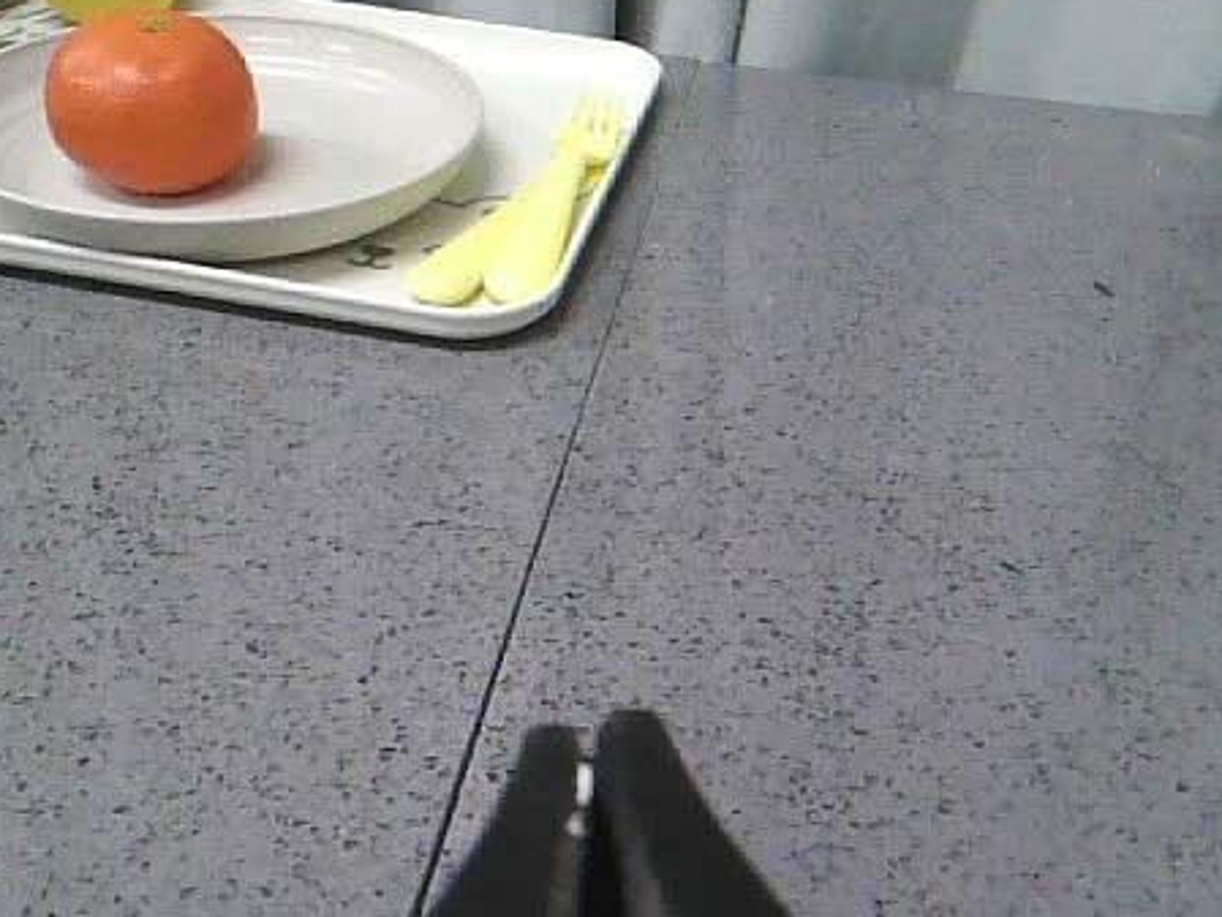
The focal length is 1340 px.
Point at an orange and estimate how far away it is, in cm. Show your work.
Pixel: (148, 91)
Opposite edges: (151, 9), (151, 191)
Size in the image = 191 - 9 = 182 px
Actual size ≈ 6.4 cm
Depth = focal length * actual size / size in the image = 1340 * 6.4 / 182 = 47.1 cm
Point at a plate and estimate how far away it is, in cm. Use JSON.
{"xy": [371, 121], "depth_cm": 55.8}
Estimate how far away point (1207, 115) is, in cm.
64.6
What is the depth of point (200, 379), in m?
0.406
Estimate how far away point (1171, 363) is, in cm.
45.1
